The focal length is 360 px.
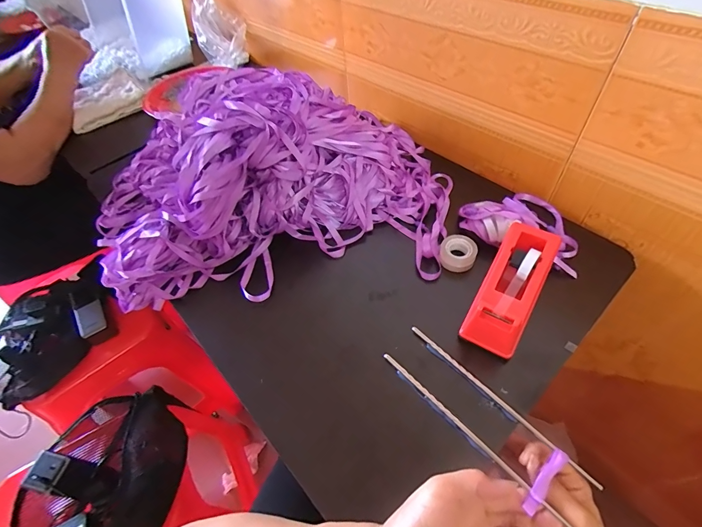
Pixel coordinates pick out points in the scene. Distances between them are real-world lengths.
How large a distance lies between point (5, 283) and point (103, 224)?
27.55 inches

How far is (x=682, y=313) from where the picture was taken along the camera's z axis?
0.513 meters

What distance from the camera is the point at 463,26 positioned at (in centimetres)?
50.3

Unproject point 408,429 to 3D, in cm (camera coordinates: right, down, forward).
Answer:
(6.0, 17.5, 37.7)

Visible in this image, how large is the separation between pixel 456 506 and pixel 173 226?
1.608 ft

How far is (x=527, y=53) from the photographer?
46.5 centimetres

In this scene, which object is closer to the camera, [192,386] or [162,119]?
[162,119]

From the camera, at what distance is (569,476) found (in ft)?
1.132

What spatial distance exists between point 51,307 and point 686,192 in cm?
122.1

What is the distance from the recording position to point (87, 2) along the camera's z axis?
40.62 inches

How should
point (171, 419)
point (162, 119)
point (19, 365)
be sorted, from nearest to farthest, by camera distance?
1. point (162, 119)
2. point (171, 419)
3. point (19, 365)

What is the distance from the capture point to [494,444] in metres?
0.357

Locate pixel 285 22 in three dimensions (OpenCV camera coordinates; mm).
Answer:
(-176, -647, 963)

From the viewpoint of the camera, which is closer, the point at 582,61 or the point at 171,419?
the point at 582,61

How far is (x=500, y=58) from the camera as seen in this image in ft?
1.620

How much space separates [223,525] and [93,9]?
4.694 feet

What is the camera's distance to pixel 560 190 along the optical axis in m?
0.539

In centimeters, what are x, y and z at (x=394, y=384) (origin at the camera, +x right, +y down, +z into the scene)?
(4.8, 13.4, 39.6)

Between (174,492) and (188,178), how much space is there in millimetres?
530

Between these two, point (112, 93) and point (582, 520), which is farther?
point (112, 93)

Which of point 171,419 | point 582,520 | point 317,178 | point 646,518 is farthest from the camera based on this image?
point 646,518

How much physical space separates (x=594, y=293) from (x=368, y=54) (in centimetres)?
55.4

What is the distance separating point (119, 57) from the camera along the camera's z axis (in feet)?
3.354
